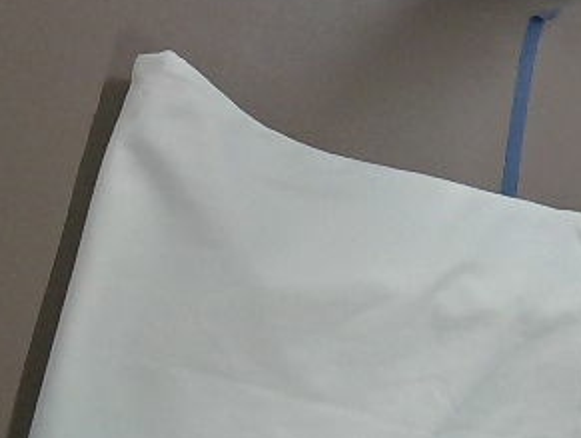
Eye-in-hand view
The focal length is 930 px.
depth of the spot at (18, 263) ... 14.3 in
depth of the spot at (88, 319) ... 14.6 in
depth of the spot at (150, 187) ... 15.7 in
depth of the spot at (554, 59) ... 21.1 in
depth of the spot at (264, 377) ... 15.8 in
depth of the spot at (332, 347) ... 16.7 in
